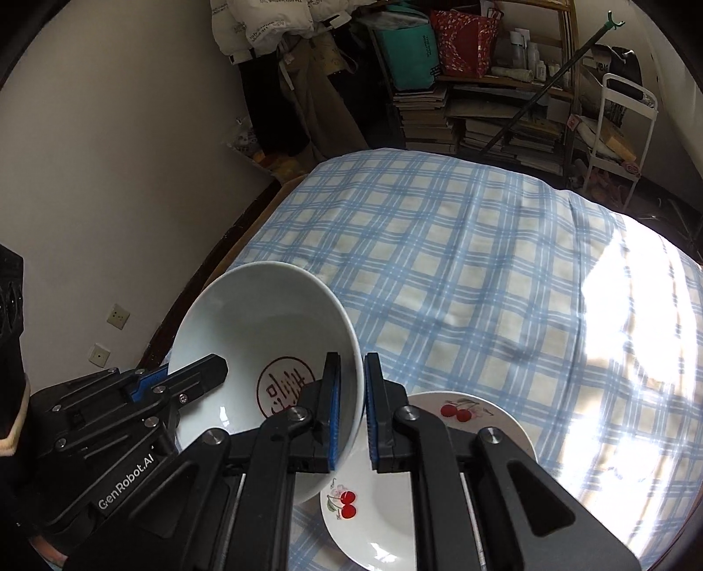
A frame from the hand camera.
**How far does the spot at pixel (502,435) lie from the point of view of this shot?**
roughly 6.2 cm

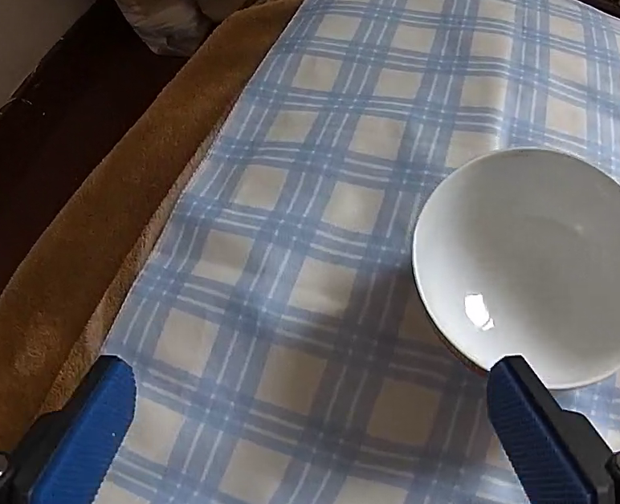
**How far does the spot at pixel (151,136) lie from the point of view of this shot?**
roughly 37.1 cm

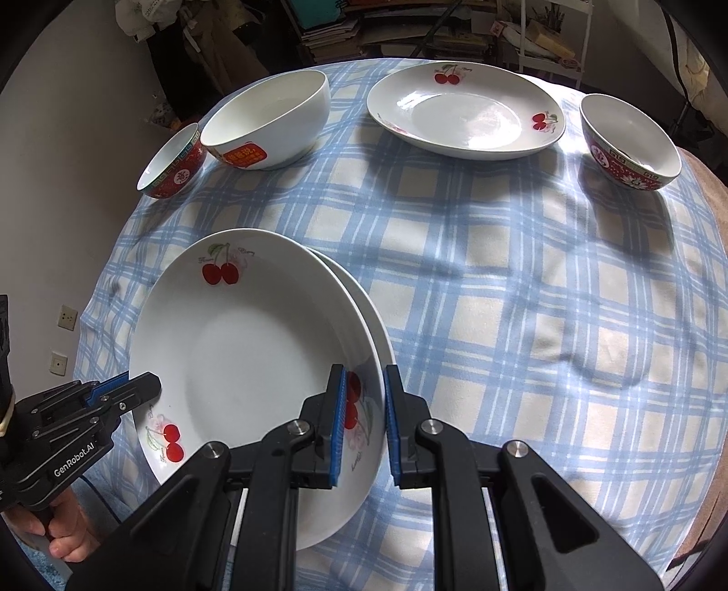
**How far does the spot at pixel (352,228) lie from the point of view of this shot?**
roughly 19.8 cm

